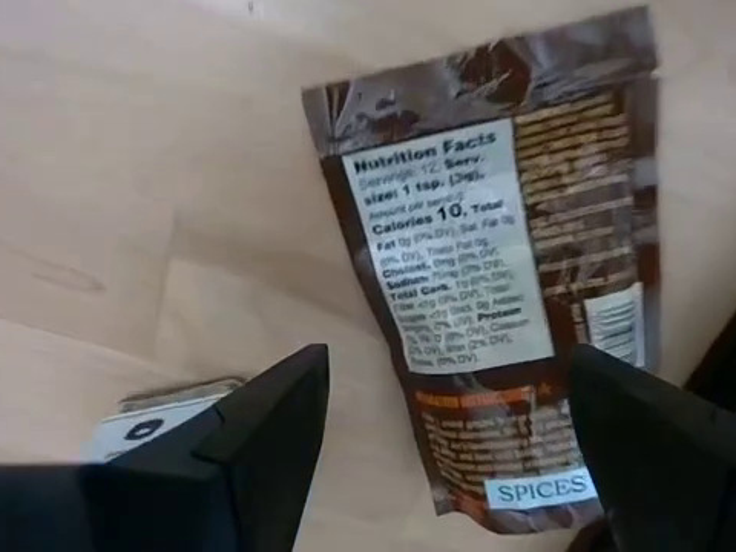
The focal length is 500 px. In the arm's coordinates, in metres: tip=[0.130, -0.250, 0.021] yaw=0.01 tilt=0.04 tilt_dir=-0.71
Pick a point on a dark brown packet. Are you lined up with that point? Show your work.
Dark brown packet: pixel (499, 262)
Going straight down, the gripper lands at: (437, 314)
Offset right in the picture: about 0.015 m
Offset up in the picture: about 0.014 m
Picture right, in the arm's axes = (cos(yaw), sin(yaw)) = (cos(0.01), sin(0.01)) = (1.000, 0.010)
Picture up, in the arm's axes = (-sin(yaw), cos(yaw)) = (-0.010, 1.000)
Move = offset right * picture right + offset up * picture up = 0.015 * (1.000, 0.010) + 0.014 * (-0.010, 1.000) = (0.015, 0.014) m
Goal = tip + move = (0.130, -0.250) + (0.015, 0.014) = (0.145, -0.236) m
Distance to move = sqrt(0.015^2 + 0.014^2) = 0.021 m
Lined up (within 0.02 m)? 0.021 >= 0.02, so no
